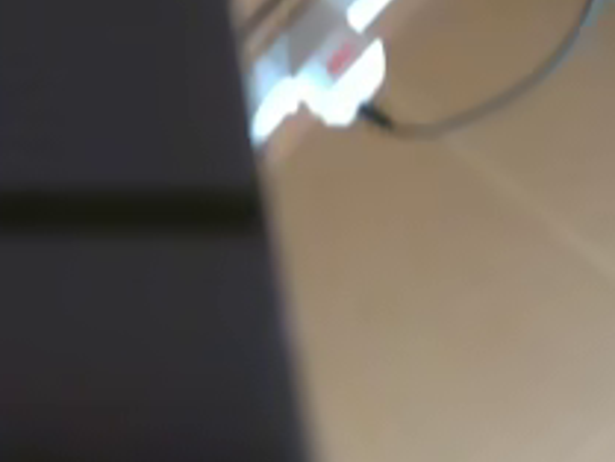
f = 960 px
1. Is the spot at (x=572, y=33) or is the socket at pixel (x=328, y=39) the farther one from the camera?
Probably the spot at (x=572, y=33).
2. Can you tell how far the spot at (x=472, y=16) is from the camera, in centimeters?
The spot at (x=472, y=16) sits about 104.1 centimeters away.
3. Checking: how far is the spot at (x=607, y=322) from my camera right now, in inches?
The depth is 38.9 inches.
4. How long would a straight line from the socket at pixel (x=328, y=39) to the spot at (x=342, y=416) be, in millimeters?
They're about 491 millimeters apart.
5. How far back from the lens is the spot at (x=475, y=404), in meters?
It's roughly 0.973 meters from the lens.
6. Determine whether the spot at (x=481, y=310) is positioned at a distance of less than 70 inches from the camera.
Yes
